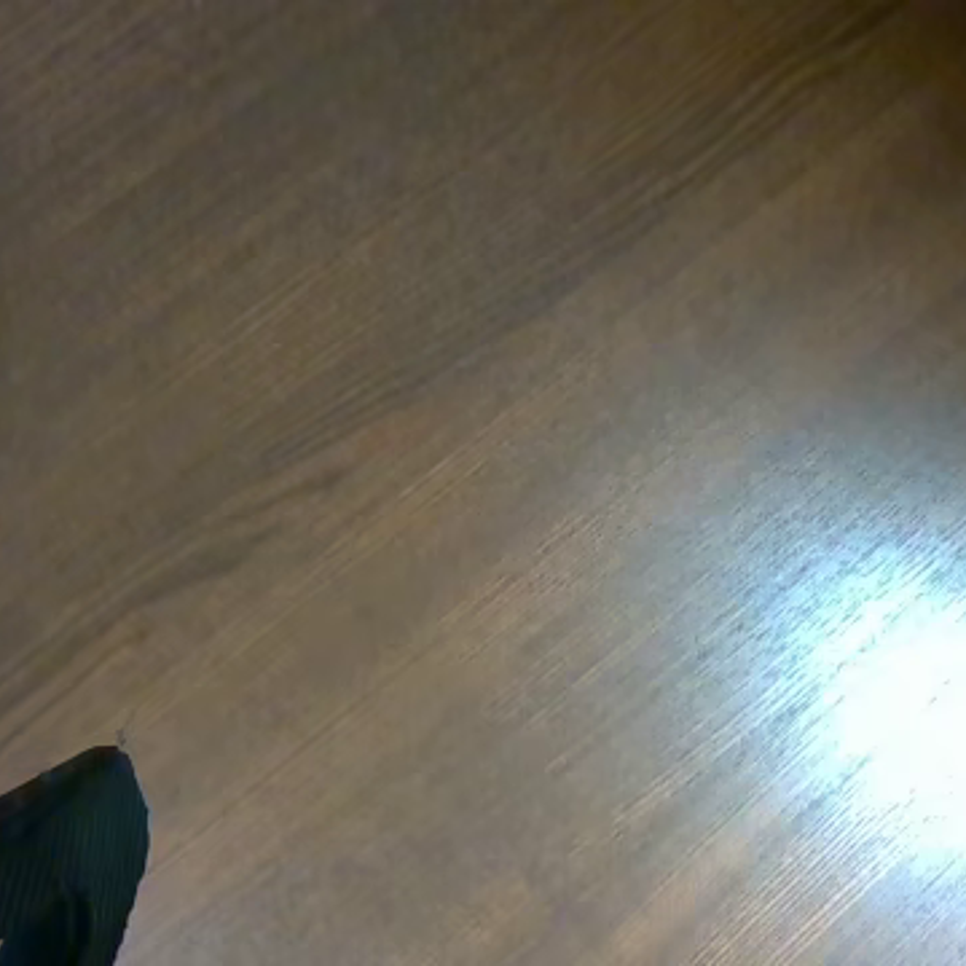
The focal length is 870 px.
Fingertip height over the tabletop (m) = 0.26
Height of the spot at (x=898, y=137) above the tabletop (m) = 0.00
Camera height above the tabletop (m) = 0.35
